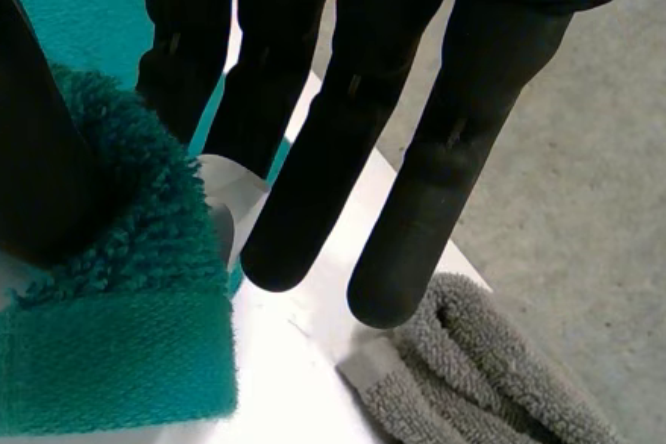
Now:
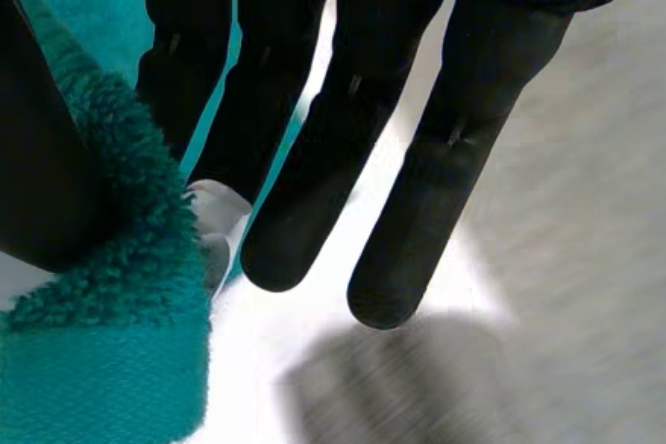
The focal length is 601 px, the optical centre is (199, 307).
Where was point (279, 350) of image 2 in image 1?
[328, 344]
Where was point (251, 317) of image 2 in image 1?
[296, 315]
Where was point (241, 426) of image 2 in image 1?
[315, 416]
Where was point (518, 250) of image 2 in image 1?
[501, 240]
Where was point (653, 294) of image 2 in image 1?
[636, 258]
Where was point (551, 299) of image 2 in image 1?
[542, 281]
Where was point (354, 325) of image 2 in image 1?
hidden
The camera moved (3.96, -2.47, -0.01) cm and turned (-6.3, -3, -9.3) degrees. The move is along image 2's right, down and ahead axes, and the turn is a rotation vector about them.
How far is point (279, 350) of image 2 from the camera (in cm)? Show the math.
Same point in image 1: (328, 344)
Lens distortion: small
Corrected for the turn = (328, 344) rotated by (6.3, 3, 9.3) degrees = (358, 301)
Shift in x = 358 - 279 = 79 px
Pixels from centre = 358 - 199 = 159 px
Depth = (focal length × move right - pixels from centre × move ahead) / shift = (601 × 3.96 - 159 × (-0.01)) / 79 = (2379.96 - (-1.59)) / 79 = 2381.55 / 79 = 30.1 cm
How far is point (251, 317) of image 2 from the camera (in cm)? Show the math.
Same point in image 1: (296, 315)
Lens distortion: small
Corrected for the turn = (296, 315) rotated by (6.3, 3, 9.3) degrees = (332, 267)
Shift in x = 332 - 251 = 81 px
Pixels from centre = 332 - 199 = 133 px
Depth = (focal length × move right - pixels from centre × move ahead) / shift = (601 × 3.96 - 133 × (-0.01)) / 81 = (2379.96 - (-1.33)) / 81 = 2381.29 / 81 = 29.4 cm
